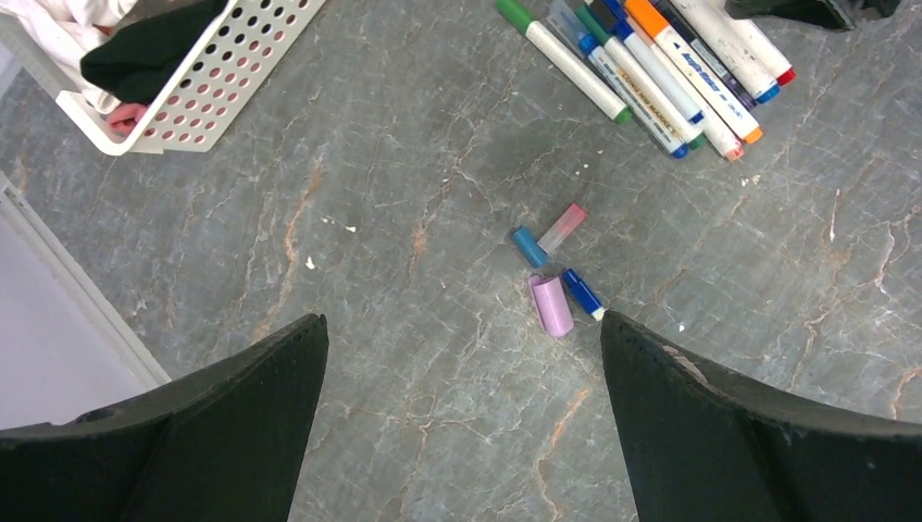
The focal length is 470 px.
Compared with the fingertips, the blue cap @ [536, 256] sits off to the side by 5 cm to the right.
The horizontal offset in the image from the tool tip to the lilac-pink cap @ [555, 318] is 6 cm to the right.
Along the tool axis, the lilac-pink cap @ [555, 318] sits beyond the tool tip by 10 cm.
